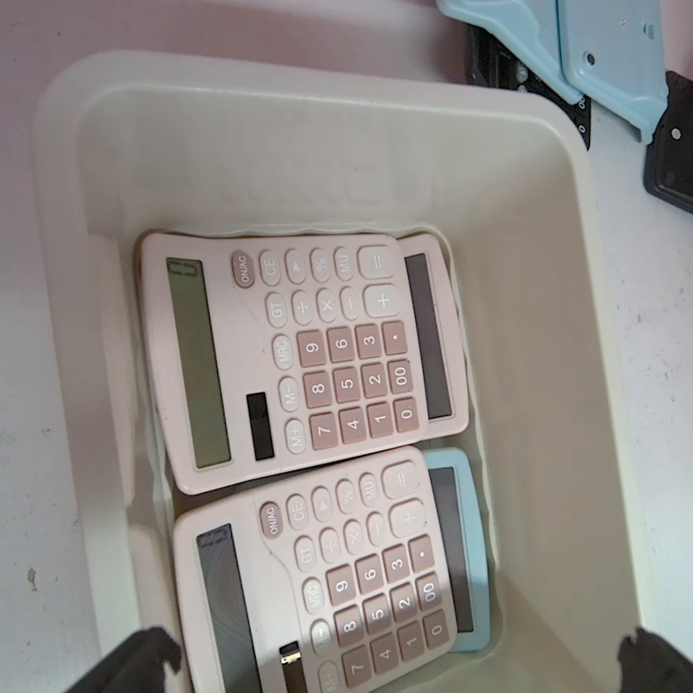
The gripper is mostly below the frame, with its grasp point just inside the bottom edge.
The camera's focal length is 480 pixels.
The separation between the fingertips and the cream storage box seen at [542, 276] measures 190 millimetres.
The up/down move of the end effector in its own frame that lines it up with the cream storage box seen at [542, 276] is 26 millimetres up.
